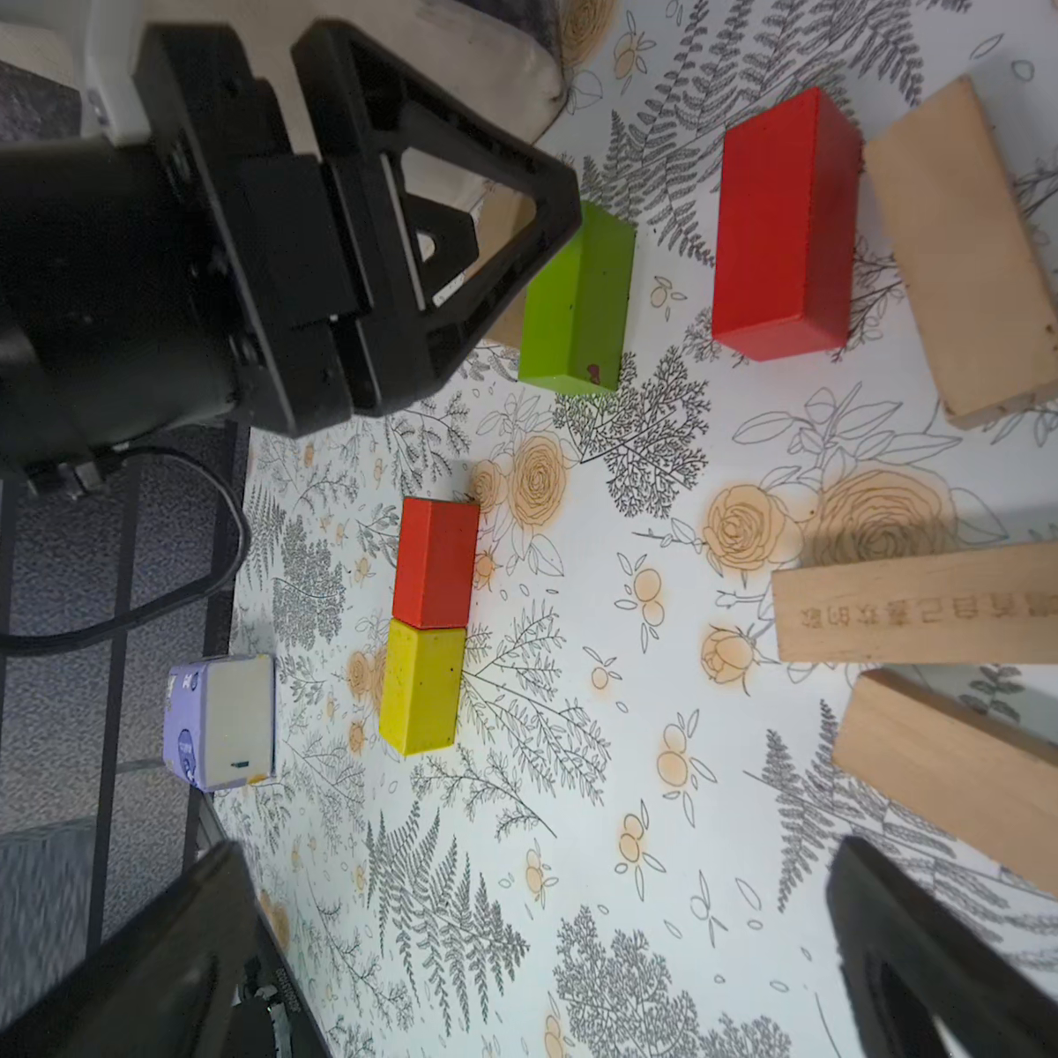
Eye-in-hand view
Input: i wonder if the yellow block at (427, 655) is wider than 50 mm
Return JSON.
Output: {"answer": false}
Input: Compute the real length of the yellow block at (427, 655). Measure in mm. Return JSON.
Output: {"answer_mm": 58}
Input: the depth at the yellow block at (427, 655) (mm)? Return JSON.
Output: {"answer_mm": 295}
